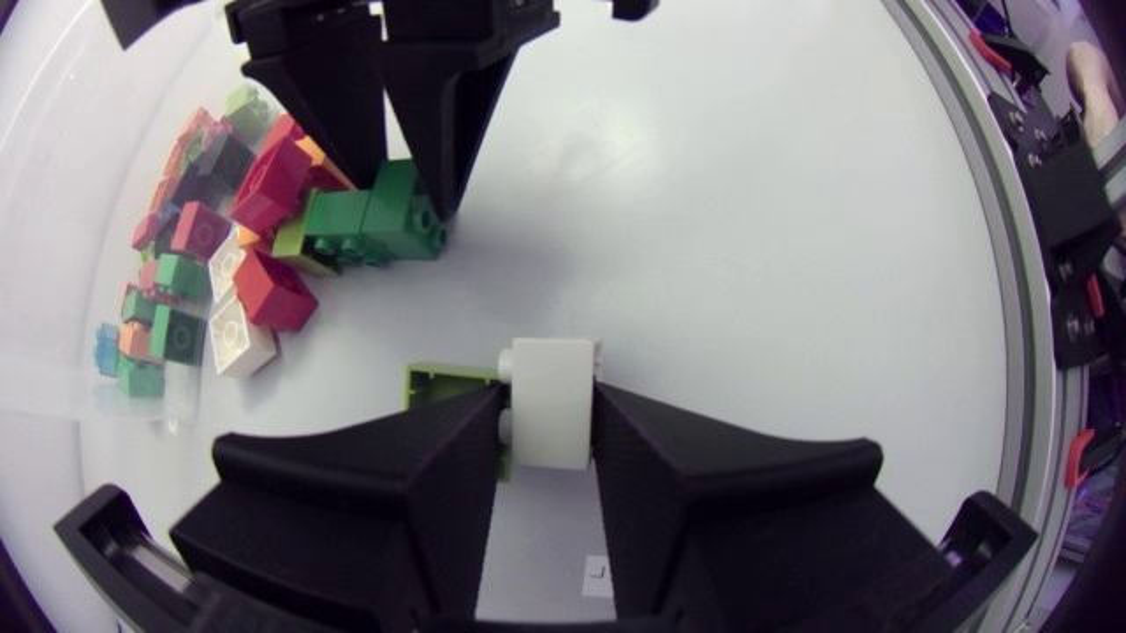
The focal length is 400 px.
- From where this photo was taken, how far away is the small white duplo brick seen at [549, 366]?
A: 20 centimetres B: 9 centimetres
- B: 9 centimetres
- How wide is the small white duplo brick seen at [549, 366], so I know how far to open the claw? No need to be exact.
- 2 centimetres
